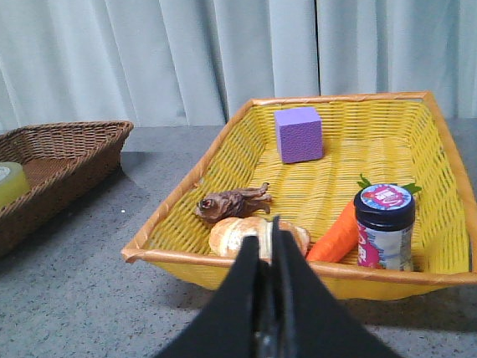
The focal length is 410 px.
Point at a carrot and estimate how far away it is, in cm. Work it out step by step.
Pixel: (340, 234)
Endpoints: (329, 229), (353, 249)
Apparent size = sqrt((353 - 329)**2 + (249 - 229)**2) = 31 px
Physical size ~ 2.9 cm
Depth = focal length * physical size / apparent size = 410 * 2.9 / 31 = 38.4 cm
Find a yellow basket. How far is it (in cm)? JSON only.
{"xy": [397, 274], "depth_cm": 29.6}
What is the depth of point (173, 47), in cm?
78.8
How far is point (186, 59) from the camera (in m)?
0.794
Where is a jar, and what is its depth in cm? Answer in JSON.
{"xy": [382, 225], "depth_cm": 32.9}
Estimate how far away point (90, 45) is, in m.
0.846
